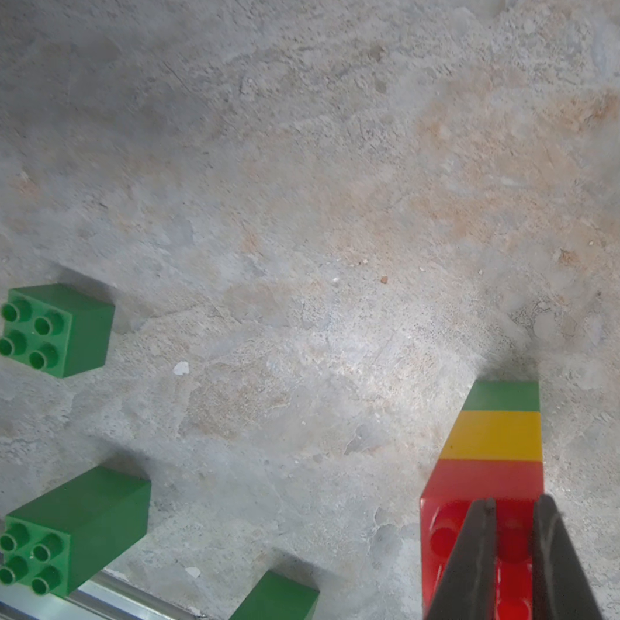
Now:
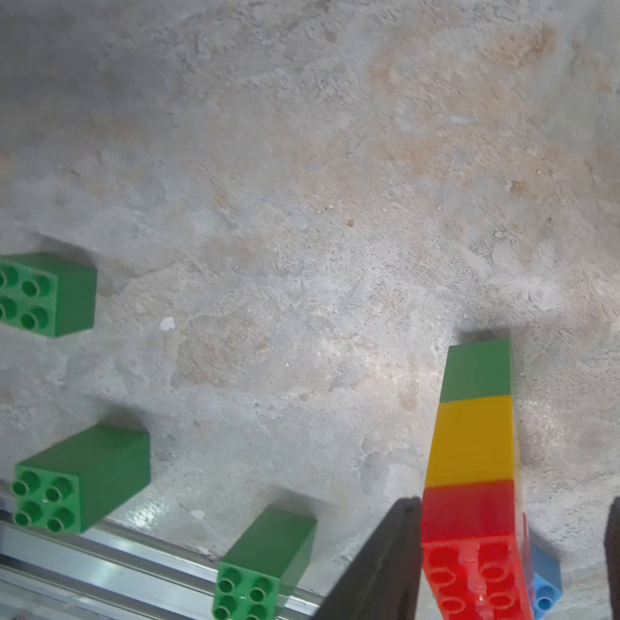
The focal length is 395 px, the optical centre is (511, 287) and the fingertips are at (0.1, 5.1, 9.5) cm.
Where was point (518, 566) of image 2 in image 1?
out of view
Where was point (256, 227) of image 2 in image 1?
[284, 276]
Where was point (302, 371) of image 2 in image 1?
[319, 431]
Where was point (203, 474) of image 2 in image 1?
[202, 530]
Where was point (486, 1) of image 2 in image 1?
[548, 62]
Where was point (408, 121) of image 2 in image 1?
[455, 179]
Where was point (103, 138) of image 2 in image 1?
[135, 173]
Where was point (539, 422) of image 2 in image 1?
[570, 510]
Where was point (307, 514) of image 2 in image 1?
[309, 584]
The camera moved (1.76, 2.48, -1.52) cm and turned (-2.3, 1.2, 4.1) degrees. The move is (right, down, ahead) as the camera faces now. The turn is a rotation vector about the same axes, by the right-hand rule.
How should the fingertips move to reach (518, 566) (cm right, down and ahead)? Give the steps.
Same point in image 1: out of view, so can't triangulate
Estimated depth ~ 13.6 cm
Right of the camera ~ 0.3 cm
Down from the camera ~ 8.9 cm
Offset = (right, down, depth) - fingertips = (0.3, 8.9, 13.6) - (0.1, 5.1, 9.5) = (0.2, 3.8, 4.1) cm
If I closed now, would that point be between the fingertips? no
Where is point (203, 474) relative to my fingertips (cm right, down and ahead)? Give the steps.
Same point in image 1: (202, 530)
Lens distortion: small
Corrected for the turn = (202, 530) rotated by (2.3, -1.2, -4.1) degrees = (214, 534)
Shift in y = 534 - 474 = 60 px
Pixels from centre = 534 - 287 = 247 px
Depth = (focal length * move down - pixels from centre * move ahead) / shift = (395 * 2.48 - 247 * (-1.52)) / 60 = (979.6 - (-375.44)) / 60 = 1355.04 / 60 = 22.6 cm
Right of the camera ~ -17.7 cm
Down from the camera ~ 10.0 cm
Offset = (right, down, depth) - fingertips = (-17.7, 10.0, 22.6) - (0.1, 5.1, 9.5) = (-17.8, 4.9, 13.1) cm
If I closed now, would that point be between the fingertips? no
